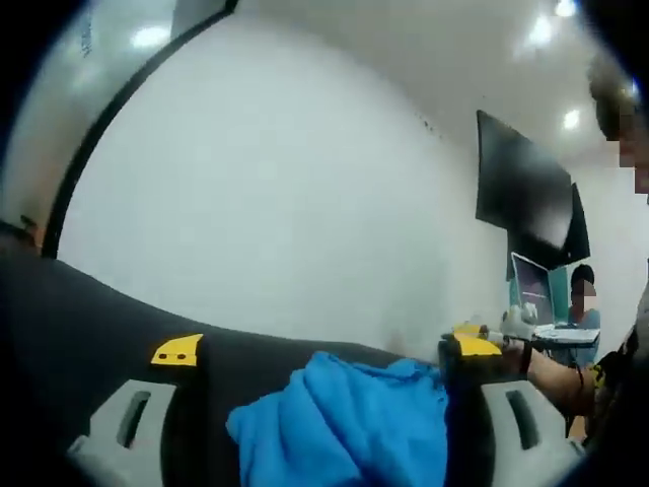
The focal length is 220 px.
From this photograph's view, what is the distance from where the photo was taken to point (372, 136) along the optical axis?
0.996 metres

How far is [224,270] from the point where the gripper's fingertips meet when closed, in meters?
0.555

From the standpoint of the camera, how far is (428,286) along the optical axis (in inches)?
42.42

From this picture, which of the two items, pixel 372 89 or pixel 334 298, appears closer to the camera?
pixel 334 298

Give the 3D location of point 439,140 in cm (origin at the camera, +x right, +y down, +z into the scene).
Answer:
(91.5, -85.1, 144.8)

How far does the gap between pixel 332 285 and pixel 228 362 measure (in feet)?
1.639

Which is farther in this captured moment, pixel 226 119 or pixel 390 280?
pixel 390 280

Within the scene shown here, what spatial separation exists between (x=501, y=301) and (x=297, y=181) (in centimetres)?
226.3

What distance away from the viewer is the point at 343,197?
0.843 meters

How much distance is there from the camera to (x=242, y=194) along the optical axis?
2.096 feet

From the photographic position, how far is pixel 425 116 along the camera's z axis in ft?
4.618

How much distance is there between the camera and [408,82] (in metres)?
1.189

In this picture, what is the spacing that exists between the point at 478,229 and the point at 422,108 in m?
1.173

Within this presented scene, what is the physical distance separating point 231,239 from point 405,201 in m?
0.845

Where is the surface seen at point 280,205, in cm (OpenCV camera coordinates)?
(-16.3, -12.9, 70.3)

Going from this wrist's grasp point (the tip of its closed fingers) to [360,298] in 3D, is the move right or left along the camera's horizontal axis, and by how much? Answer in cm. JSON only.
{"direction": "right", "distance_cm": 12.9}

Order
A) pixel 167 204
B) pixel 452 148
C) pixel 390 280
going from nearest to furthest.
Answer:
pixel 167 204 → pixel 390 280 → pixel 452 148

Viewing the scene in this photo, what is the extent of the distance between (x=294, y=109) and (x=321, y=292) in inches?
29.79

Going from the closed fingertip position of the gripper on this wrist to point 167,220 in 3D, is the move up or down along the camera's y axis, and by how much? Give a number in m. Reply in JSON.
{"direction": "up", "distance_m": 0.119}

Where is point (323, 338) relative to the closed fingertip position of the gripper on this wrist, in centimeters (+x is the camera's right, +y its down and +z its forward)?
(-1.4, 29.2, 60.0)

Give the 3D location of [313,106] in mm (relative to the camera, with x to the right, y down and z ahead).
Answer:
(-67, -626, 829)

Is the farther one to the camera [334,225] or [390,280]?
[390,280]

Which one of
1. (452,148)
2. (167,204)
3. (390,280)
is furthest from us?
(452,148)

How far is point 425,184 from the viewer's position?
118.3cm

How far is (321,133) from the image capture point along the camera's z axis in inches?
32.70

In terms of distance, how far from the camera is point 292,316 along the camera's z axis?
26.67 inches

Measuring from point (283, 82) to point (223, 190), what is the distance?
1.972 ft
